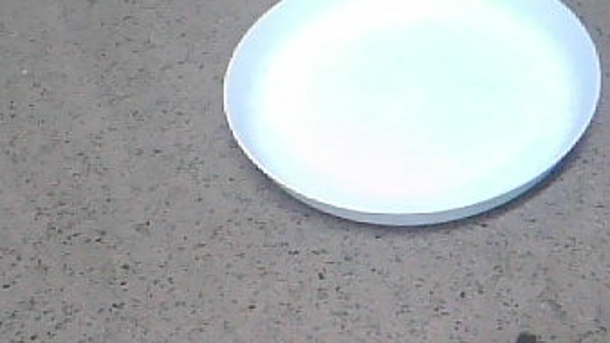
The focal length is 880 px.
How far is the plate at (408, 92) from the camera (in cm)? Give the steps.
Physical size ≈ 18.1 cm
Edge pixels: (224, 92), (598, 92)
Size in pixels = 598 − 224 = 374 px
Distance from the camera = focal length × physical size ÷ size in pixels = 880 × 18.1 ÷ 374 = 42.6 cm
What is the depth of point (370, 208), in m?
0.389
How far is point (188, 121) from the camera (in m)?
0.456
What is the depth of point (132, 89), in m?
0.477
